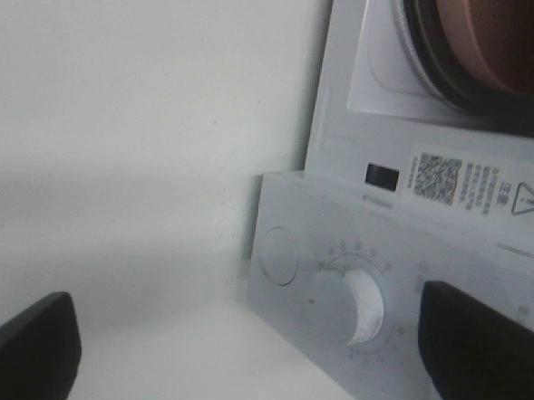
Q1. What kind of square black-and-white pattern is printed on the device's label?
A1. A QR-style code

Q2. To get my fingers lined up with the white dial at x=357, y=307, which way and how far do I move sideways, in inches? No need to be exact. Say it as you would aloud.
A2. Two inches right

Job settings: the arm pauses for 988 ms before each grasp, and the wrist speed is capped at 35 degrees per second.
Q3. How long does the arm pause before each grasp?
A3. 988 ms

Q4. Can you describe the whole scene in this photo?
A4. A pale grey appliance or device with a round knob and a printed label sits at an angle on a plain light surface. A rounded pinkish-brown object with a dark rim is partly visible in the upper right corner. Dark, blurry gripper fingers show at the lower left and lower right.

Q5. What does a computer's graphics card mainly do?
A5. It processes and renders the images shown on the screen.

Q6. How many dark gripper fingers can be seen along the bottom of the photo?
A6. Two

